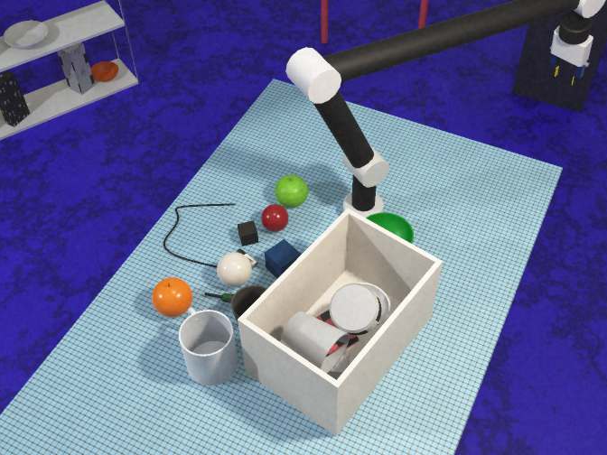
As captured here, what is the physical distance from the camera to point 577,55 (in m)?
1.537

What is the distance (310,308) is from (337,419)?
26.5 cm

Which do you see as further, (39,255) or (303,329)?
(39,255)

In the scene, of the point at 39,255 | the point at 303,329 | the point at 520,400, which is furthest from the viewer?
the point at 39,255

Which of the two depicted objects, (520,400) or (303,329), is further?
(520,400)

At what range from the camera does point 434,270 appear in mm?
1262

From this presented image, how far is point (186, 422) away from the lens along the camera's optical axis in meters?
1.277

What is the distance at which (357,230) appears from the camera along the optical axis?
4.480ft

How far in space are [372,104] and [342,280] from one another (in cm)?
143.6

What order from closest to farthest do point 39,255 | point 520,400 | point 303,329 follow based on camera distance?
1. point 303,329
2. point 520,400
3. point 39,255

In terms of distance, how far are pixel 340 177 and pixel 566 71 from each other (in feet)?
4.477

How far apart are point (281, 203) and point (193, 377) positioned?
423mm

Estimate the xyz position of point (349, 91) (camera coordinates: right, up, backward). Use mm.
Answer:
(171, 510, -2818)

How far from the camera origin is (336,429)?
123.3 centimetres

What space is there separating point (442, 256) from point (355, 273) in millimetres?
181

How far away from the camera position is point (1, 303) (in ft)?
7.300

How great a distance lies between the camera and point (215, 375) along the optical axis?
1.296 metres

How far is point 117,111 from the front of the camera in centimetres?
276.8

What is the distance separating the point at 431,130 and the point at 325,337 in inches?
27.41

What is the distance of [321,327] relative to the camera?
1246mm

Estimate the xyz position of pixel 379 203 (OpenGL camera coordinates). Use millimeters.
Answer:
(157, 49, -1543)

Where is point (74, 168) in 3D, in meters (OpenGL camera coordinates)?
(-0.782, 0.202, -2.582)
